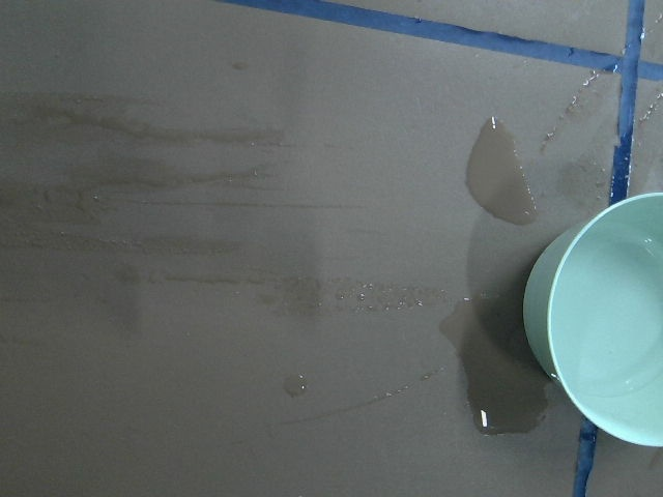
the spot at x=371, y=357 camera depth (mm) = 258
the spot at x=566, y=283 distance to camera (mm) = 266
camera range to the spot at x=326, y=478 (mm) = 255
